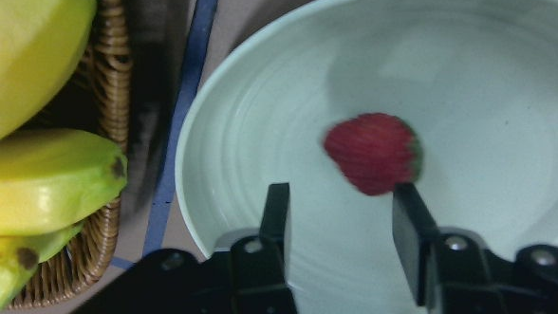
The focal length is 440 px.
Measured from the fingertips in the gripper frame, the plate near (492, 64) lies 52 millimetres right, 51 millimetres up and 9 millimetres forward.
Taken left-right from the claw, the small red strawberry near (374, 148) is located 13 millimetres right.
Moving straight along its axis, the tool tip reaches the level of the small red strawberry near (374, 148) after 23 millimetres.
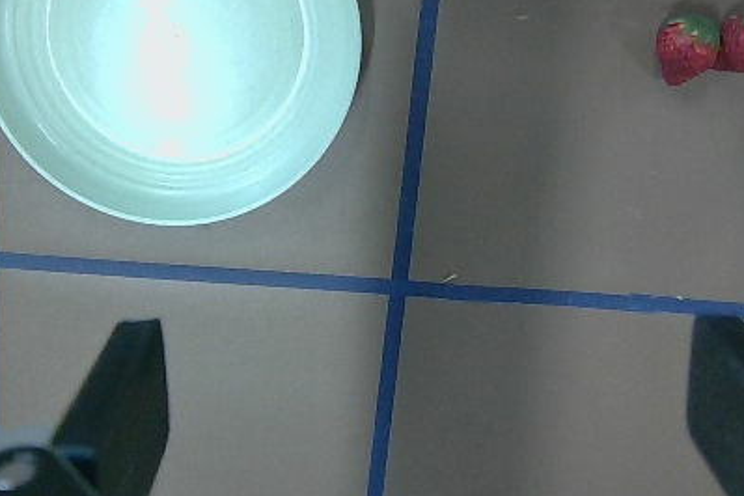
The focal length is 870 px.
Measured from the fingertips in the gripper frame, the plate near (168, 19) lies 121 millimetres left, 30 millimetres up and 310 millimetres forward.
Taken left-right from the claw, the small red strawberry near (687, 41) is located 148 millimetres right.
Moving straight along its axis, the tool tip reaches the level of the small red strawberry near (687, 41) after 304 millimetres.
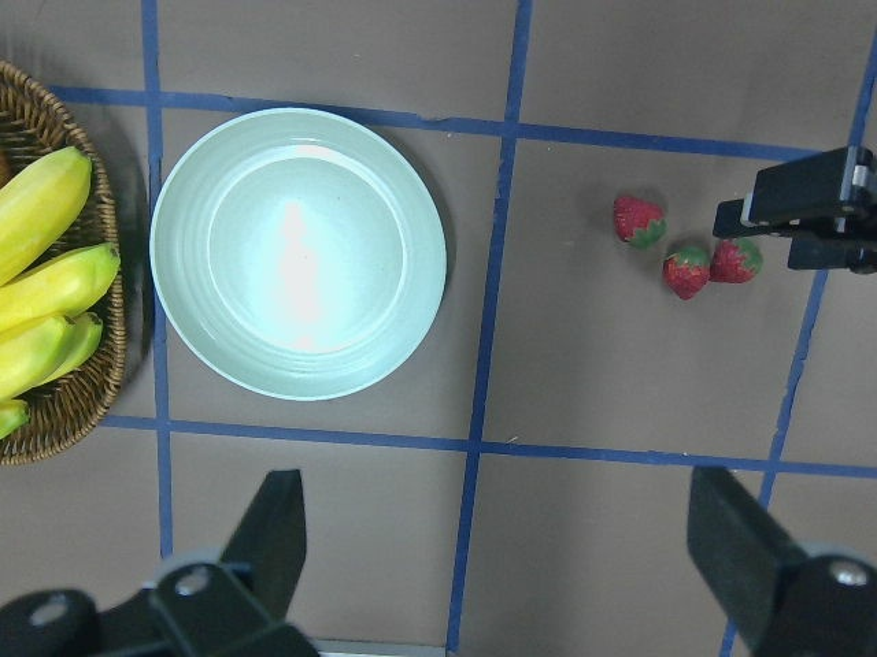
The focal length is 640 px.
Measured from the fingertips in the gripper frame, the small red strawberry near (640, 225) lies 110 millimetres right, 49 millimetres up and 290 millimetres forward.
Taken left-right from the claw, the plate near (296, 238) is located 124 millimetres left.
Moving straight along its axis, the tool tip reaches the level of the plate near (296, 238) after 296 millimetres.
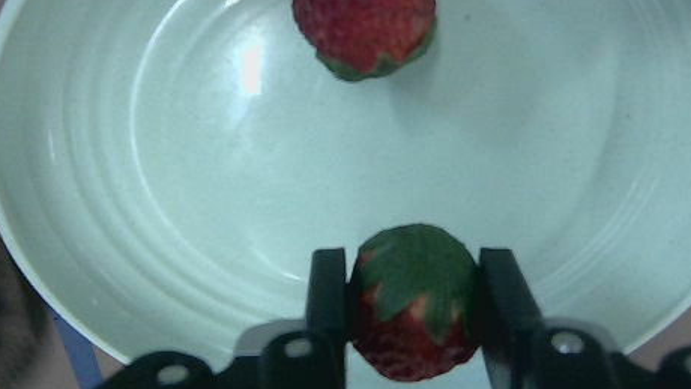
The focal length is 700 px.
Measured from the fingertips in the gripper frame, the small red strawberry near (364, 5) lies 11 millimetres left, 63 millimetres up and 6 millimetres back.
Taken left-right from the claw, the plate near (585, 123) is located 47 millimetres right.
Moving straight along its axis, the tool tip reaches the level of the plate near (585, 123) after 38 millimetres.
